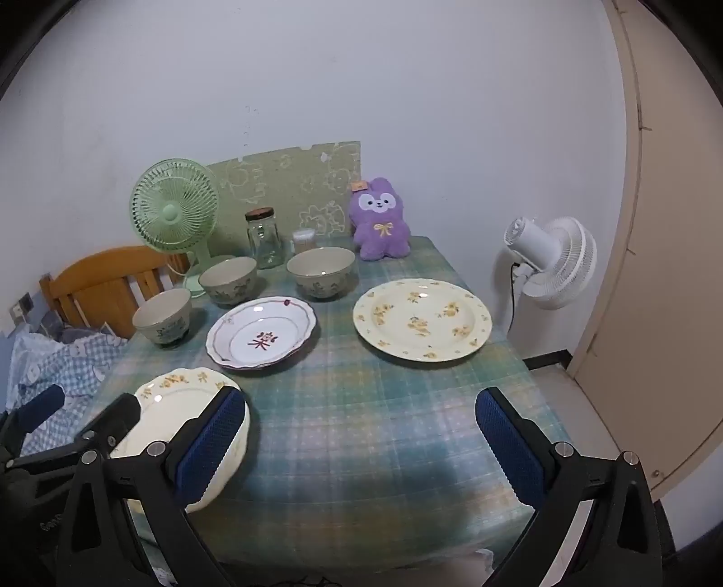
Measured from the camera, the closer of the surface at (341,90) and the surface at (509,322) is the surface at (341,90).
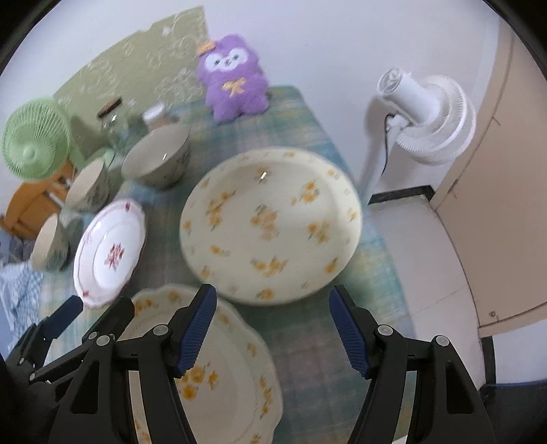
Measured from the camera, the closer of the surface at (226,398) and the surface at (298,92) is the surface at (226,398).
